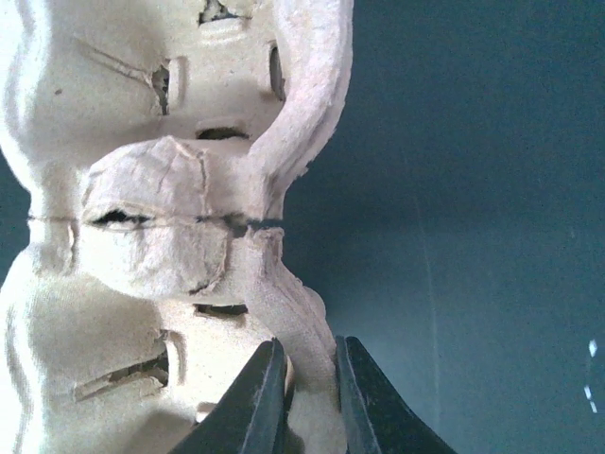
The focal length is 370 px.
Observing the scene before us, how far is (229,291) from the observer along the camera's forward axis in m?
0.085

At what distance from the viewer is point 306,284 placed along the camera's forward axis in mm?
192

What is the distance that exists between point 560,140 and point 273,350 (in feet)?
0.563

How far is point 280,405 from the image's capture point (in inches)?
3.16

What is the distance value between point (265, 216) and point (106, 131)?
0.236 feet

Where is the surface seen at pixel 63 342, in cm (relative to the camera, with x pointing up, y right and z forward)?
(-3.5, -7.1, 11.1)

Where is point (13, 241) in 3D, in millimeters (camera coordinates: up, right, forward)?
(-8, -172, 221)

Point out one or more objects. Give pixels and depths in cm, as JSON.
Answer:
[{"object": "carrier", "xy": [162, 237], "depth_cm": 8.2}]

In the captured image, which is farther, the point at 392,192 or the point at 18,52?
the point at 392,192

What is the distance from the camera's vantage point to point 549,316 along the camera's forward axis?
0.173 m

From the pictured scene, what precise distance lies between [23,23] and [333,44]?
0.089m

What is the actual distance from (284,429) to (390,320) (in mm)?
113

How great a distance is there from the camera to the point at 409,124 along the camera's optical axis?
184 millimetres

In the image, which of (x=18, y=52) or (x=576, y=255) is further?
(x=576, y=255)

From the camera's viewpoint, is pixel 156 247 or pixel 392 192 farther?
pixel 392 192

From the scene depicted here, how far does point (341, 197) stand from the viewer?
0.622ft

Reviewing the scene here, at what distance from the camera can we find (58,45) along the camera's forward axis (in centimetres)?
10.8

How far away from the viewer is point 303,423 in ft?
0.269
